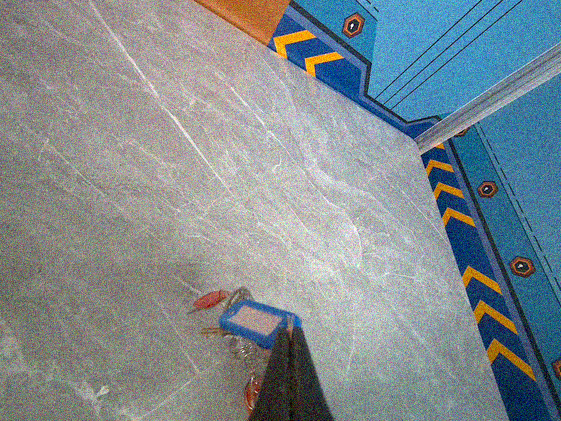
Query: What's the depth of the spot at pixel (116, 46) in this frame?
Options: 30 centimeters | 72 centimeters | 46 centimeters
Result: 30 centimeters
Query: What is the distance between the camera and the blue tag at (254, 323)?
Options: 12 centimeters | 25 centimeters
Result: 12 centimeters
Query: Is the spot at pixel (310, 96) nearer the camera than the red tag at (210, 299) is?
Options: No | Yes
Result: No
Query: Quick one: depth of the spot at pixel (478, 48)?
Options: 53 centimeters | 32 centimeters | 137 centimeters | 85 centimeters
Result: 53 centimeters
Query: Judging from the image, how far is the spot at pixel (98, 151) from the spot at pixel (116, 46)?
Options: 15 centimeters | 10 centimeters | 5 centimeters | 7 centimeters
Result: 15 centimeters
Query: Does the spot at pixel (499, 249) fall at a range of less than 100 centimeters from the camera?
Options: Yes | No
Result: Yes
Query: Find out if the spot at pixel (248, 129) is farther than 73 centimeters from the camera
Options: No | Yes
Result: No
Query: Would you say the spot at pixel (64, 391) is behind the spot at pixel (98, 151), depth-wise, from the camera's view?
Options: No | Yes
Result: No
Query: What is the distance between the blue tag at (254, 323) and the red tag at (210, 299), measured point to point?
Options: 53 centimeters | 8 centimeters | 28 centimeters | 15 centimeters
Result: 15 centimeters
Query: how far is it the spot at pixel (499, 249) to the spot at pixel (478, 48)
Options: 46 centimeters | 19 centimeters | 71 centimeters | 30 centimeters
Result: 46 centimeters
